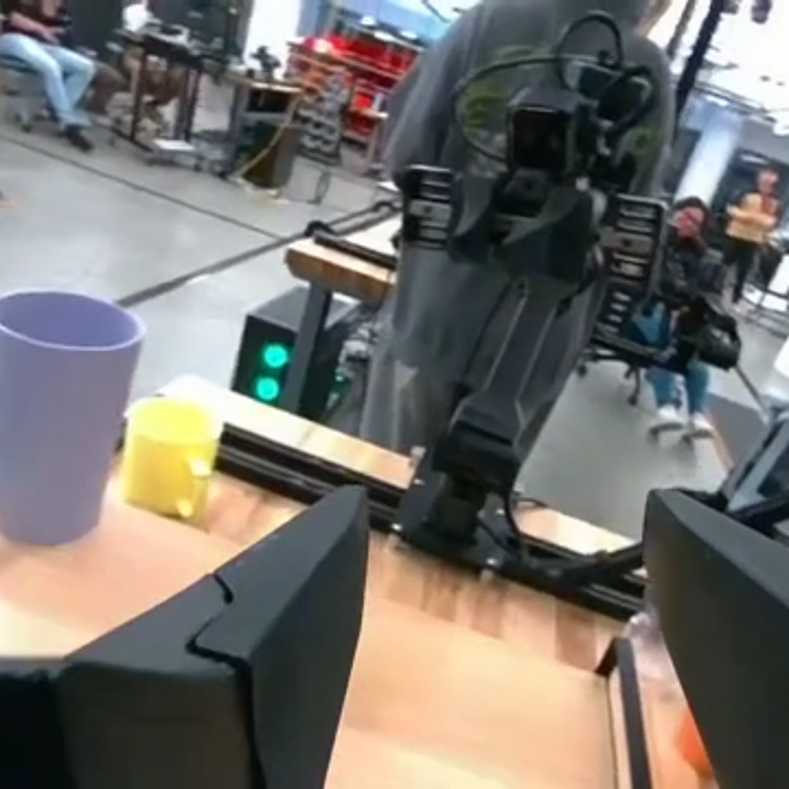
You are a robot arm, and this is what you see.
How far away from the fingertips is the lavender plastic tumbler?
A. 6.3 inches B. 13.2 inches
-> B
